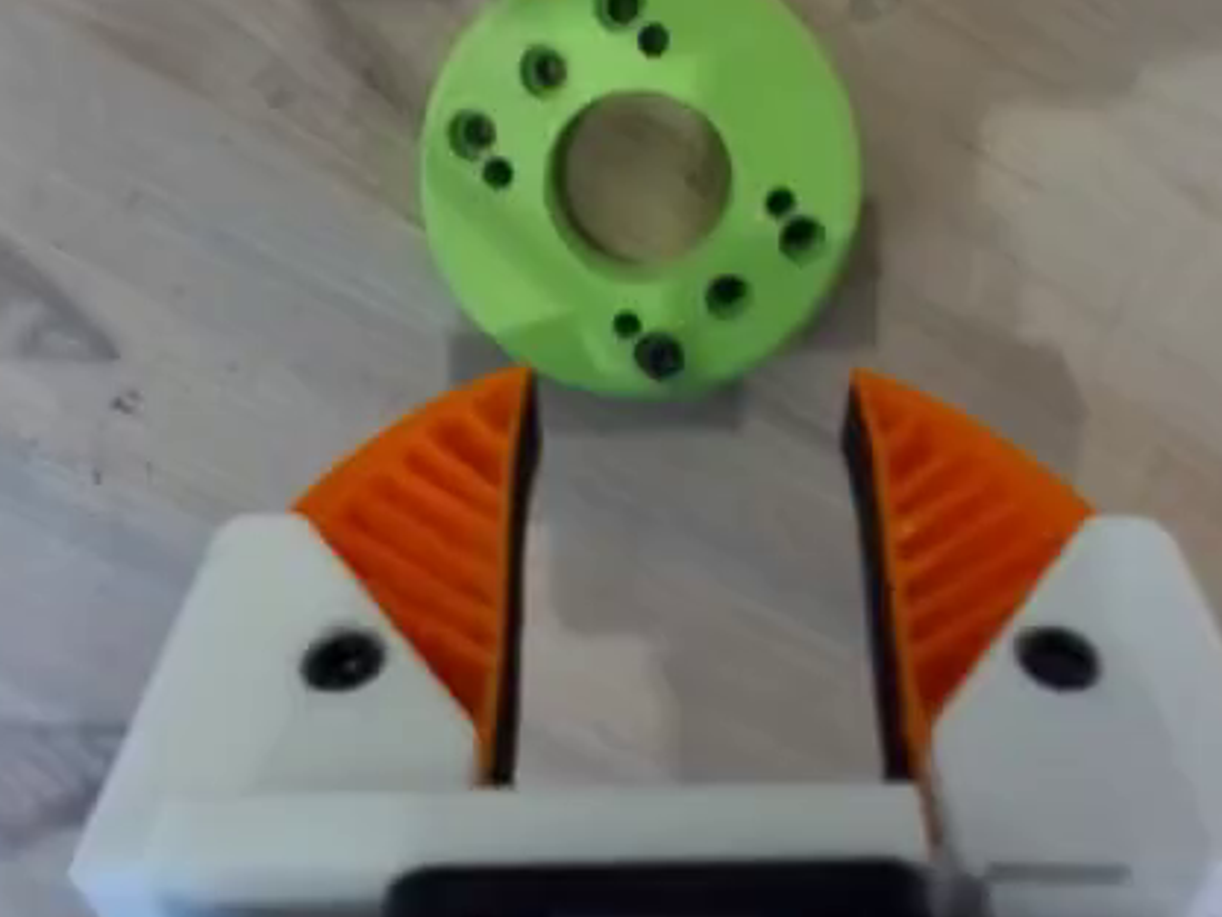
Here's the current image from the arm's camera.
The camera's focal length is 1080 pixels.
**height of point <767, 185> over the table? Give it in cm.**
1.8 cm

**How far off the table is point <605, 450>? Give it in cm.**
0.0 cm

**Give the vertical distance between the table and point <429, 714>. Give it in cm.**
14.7 cm

